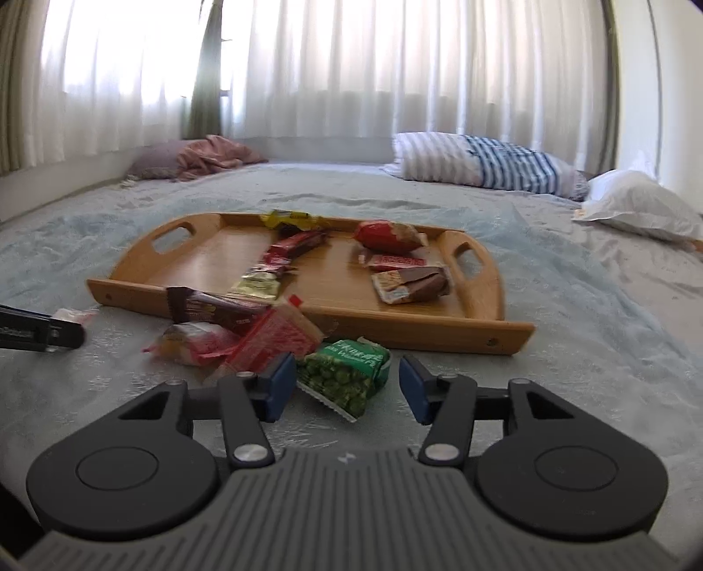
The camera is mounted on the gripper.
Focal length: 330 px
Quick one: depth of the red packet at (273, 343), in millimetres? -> 171 mm
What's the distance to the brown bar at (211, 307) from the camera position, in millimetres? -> 201 mm
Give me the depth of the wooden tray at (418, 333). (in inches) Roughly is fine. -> 8 in
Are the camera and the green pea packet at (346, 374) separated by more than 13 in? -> No
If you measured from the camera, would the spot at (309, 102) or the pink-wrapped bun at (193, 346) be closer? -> The pink-wrapped bun at (193, 346)
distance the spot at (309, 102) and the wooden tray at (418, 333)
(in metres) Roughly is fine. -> 1.68 m
